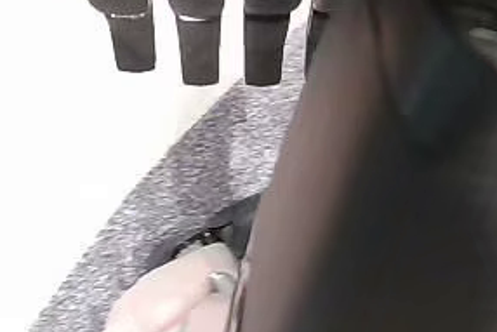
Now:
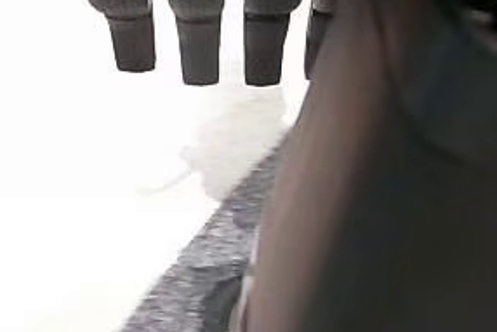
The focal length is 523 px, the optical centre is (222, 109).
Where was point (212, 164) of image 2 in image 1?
[110, 171]
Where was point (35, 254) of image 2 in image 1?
out of view
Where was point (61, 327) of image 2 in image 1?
out of view
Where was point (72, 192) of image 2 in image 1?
out of view
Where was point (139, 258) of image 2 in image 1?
[57, 248]
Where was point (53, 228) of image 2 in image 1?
out of view
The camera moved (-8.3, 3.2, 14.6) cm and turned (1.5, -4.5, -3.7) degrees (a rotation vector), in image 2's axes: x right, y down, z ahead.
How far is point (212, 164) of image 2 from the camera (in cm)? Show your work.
Match in image 1: (110, 171)
Lens distortion: small
With the camera's turn undone = (110, 171) rotated by (-1.5, 4.5, 3.7) degrees = (148, 178)
Shift in x = 148 - 212 = -64 px
Pixels from centre = 148 - 222 = -74 px
Depth = (focal length · move right - pixels from centre · move ahead) / shift = (523 · (-8.3) - (-74) · 14.6) / (-64) = (-4340.9 - (-1080.4)) / (-64) = -3260.5 / (-64) = 50.9 cm
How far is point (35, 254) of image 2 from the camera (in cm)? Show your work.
Match in image 1: out of view, so can't triangulate
Depth ≈ 51.1 cm
